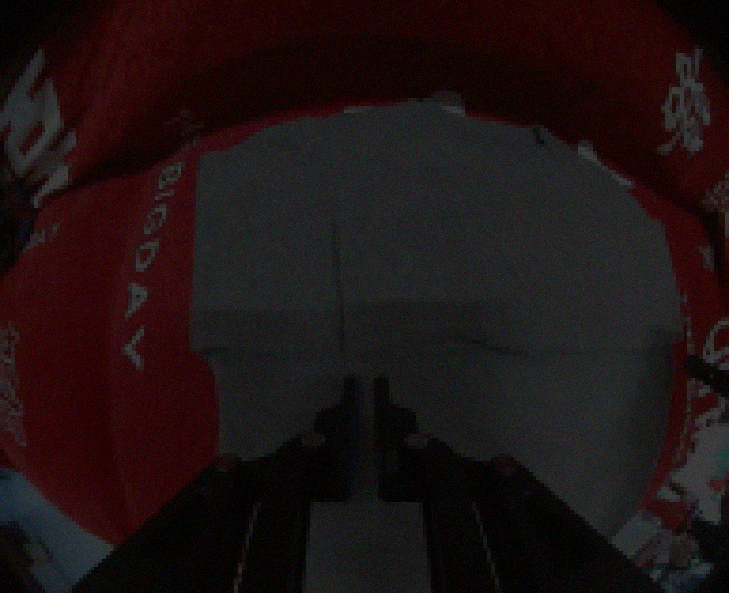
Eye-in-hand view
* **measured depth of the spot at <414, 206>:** 171 mm.
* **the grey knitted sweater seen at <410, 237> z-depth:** 166 mm.
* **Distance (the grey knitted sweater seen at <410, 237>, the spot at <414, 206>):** 24 mm.
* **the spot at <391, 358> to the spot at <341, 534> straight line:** 113 mm.
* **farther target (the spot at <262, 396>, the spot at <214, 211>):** The spot at <214, 211>.
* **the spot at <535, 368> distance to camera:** 156 mm.
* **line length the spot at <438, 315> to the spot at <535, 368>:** 76 mm.
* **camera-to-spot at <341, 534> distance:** 129 mm.
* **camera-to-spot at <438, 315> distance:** 157 mm.
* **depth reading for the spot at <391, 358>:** 151 mm.
